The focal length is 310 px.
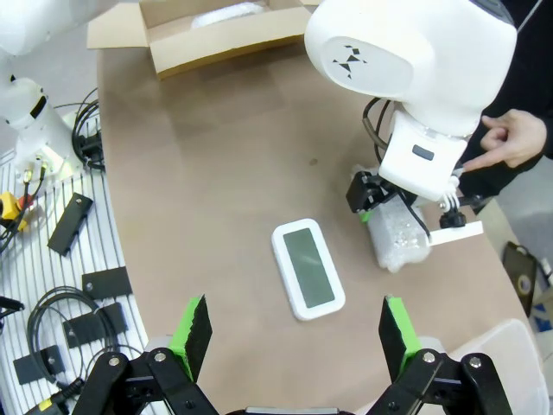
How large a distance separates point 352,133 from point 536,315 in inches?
64.75

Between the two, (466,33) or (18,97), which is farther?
(18,97)

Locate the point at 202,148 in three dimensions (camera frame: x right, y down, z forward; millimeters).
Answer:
(-134, -120, 550)

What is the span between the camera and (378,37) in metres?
0.19

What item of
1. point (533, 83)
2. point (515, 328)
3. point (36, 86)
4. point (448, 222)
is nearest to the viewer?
point (448, 222)

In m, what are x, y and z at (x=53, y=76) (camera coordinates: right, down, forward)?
(-1.846, -1.139, 1.945)

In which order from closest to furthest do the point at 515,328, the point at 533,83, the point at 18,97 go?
1. the point at 515,328
2. the point at 533,83
3. the point at 18,97

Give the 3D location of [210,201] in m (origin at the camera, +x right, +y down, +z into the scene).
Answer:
(-0.108, -0.022, 0.507)

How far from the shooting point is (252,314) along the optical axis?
0.44 m

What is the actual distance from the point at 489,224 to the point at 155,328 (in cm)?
175.8

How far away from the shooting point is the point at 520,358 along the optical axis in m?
0.33

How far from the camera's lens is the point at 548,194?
1599mm

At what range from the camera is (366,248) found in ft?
1.58

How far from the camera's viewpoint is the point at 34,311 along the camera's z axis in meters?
0.51

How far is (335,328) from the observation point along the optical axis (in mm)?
431

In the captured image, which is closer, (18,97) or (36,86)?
(18,97)

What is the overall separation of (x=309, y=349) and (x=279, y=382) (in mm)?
64

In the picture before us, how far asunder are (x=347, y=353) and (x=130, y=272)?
35.2 centimetres

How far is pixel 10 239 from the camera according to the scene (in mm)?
568

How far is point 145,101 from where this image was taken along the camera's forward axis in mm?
598

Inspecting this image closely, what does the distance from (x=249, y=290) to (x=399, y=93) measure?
33.7 centimetres

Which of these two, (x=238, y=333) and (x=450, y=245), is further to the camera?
(x=450, y=245)

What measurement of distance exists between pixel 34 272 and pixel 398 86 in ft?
2.61
